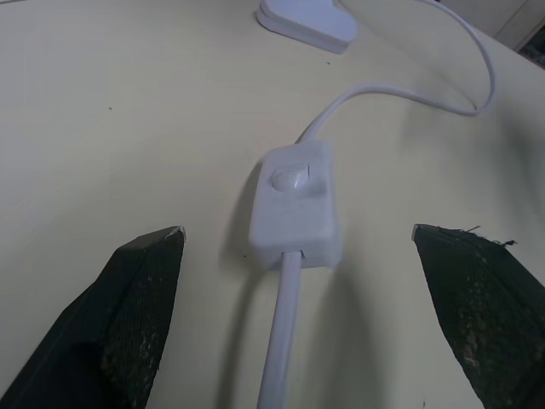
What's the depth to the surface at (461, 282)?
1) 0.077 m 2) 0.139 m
1
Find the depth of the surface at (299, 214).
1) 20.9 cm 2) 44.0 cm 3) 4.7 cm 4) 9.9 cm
4
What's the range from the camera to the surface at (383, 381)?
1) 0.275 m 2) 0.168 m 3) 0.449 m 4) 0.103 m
4
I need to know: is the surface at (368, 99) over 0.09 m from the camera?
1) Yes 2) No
1
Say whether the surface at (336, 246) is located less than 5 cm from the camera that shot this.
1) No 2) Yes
1
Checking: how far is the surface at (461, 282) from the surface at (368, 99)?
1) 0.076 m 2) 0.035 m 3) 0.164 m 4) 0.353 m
3
